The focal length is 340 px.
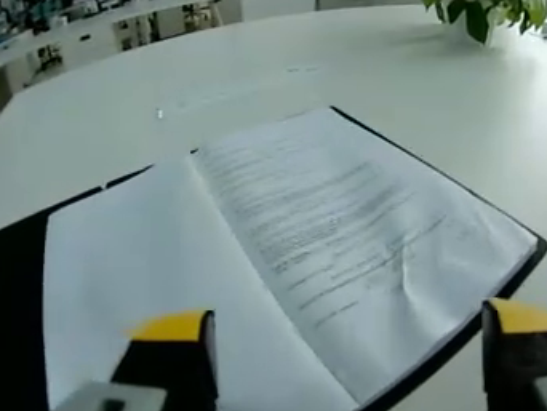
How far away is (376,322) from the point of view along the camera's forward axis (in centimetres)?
18.7

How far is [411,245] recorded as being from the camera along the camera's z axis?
224mm

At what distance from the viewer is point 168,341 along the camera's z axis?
9.2 cm

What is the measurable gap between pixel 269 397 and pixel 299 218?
14.2cm

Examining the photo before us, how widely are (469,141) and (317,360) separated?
0.30 m

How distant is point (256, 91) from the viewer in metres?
0.50

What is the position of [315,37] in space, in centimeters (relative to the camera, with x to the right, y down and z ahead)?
(9.1, -40.5, 74.0)

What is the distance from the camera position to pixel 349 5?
9.744 feet

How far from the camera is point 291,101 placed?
1.494 feet

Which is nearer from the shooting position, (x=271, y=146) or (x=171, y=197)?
(x=171, y=197)

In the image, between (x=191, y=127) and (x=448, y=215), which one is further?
(x=191, y=127)

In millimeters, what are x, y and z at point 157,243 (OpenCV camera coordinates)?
(-97, 33, 267)

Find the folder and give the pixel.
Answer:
(8,301)

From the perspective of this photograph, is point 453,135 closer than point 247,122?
Yes

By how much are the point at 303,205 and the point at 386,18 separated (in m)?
0.94

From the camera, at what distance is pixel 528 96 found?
41.3cm

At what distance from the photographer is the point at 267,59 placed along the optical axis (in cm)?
62.4

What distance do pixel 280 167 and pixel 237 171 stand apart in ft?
0.14
